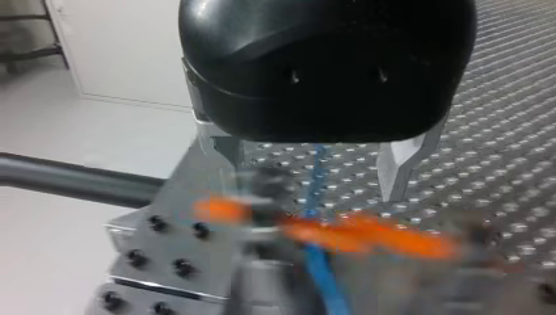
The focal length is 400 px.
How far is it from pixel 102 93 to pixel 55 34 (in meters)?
0.38

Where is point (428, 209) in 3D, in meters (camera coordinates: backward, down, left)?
(-0.289, 0.031, -0.106)

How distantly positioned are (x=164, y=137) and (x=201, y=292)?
4.600 feet

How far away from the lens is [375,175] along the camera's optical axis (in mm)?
318

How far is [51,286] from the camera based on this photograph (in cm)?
107.5

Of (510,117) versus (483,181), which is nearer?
(483,181)

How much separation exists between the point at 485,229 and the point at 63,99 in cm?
187.3

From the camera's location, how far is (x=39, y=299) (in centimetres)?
104.4

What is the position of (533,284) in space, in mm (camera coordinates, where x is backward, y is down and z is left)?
(-240, 71, -151)

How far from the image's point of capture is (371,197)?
29.7cm

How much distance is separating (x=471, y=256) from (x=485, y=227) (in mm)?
31

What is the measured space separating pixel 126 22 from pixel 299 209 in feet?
4.75

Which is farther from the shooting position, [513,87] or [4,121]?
[4,121]

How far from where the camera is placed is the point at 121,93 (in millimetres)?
1701

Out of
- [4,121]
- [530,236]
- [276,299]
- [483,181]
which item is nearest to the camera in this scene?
[276,299]

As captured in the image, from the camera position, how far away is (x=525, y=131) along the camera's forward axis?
1.215 feet

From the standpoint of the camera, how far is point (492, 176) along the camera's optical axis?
12.57 inches

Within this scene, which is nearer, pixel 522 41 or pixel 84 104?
pixel 522 41

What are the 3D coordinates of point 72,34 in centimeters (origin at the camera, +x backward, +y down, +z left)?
(-156.4, -51.3, 81.4)

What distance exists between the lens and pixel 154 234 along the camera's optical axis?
0.872ft

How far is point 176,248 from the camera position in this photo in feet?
0.84

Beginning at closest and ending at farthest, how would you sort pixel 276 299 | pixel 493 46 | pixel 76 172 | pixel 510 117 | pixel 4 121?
pixel 276 299, pixel 76 172, pixel 510 117, pixel 493 46, pixel 4 121

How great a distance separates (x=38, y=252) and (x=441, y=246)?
1218 millimetres
